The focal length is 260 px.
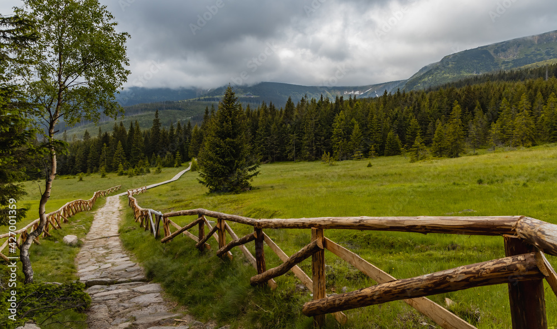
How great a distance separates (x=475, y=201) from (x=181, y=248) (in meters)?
12.3

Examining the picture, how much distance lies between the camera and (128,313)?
5797 mm

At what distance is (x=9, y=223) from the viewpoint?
27.1ft

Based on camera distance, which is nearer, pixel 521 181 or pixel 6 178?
pixel 6 178

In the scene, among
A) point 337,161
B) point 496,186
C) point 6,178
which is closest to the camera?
point 6,178

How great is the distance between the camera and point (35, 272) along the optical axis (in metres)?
8.41

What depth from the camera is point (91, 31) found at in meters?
9.20

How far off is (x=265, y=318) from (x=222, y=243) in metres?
3.05

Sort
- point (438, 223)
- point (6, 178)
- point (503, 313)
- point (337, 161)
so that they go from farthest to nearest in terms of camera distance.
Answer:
point (337, 161) > point (6, 178) > point (503, 313) > point (438, 223)

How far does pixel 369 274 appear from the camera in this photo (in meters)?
3.28

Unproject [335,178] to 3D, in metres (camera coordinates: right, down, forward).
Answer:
(6.27, 1.51, 28.59)

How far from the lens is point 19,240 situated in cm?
1002

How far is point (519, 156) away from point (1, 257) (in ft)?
134

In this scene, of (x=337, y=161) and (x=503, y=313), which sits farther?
(x=337, y=161)

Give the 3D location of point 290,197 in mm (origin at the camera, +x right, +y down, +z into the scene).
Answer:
(800, 2214, 17234)

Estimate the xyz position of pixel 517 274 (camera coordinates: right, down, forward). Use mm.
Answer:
(1683, 780, 1819)

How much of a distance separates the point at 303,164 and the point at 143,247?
55.5 meters

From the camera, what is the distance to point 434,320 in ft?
8.84

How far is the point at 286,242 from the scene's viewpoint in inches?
343

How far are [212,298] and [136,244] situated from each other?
8229 millimetres

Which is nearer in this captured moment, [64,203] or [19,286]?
[19,286]

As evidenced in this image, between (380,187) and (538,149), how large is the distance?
43.0 m

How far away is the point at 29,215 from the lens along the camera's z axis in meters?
20.2
